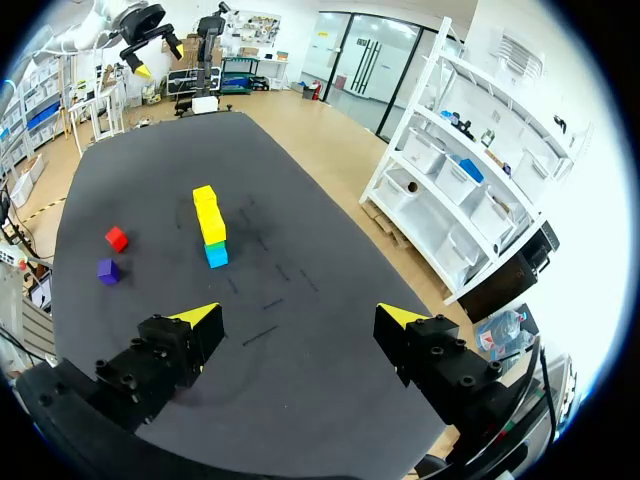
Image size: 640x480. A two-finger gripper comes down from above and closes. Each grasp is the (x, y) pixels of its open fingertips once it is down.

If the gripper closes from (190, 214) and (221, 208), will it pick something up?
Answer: Yes

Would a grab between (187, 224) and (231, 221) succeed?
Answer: Yes

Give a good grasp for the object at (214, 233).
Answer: [[192, 226], [224, 218]]

